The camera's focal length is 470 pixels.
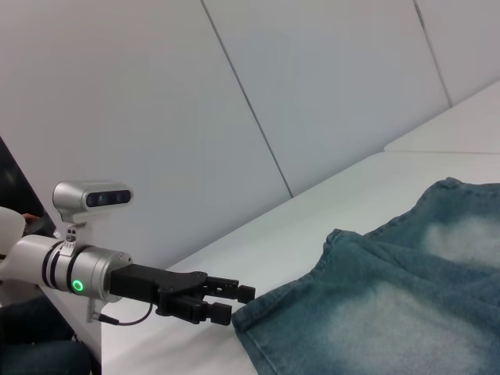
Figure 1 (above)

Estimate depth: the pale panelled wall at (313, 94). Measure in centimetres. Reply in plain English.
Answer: Looks like 90.3cm.
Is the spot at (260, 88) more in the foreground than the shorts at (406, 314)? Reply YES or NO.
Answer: NO.
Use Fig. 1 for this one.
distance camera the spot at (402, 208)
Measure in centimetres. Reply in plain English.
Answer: Looks like 63.2cm.
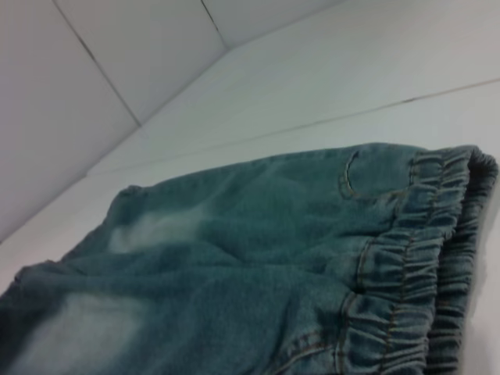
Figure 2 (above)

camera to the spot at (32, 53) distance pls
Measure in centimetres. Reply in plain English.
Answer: 92.1cm.
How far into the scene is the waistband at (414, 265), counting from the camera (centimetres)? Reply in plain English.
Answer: Looks like 24.7cm.
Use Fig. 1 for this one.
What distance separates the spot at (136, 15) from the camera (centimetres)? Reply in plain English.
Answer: Its depth is about 79.6cm.
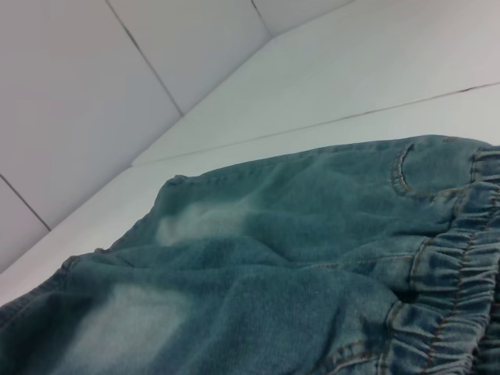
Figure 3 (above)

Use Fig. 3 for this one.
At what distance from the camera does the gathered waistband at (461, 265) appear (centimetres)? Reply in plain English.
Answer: It's 24.1cm away.
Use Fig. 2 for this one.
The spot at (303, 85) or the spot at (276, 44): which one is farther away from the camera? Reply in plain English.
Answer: The spot at (276, 44) sits farther back.
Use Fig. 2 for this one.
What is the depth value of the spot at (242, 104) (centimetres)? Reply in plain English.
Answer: The depth is 80.5cm.
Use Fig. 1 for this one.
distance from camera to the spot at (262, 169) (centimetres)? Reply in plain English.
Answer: Its depth is about 89.7cm.
